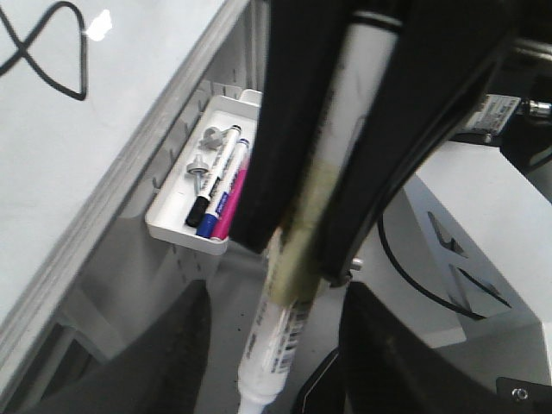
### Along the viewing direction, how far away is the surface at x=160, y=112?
30.9cm

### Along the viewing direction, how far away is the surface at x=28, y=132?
23.7cm

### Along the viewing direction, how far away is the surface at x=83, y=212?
25.1cm

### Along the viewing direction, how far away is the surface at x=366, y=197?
10.0cm

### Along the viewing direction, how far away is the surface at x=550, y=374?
36.8cm

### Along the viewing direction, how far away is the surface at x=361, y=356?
9.4cm

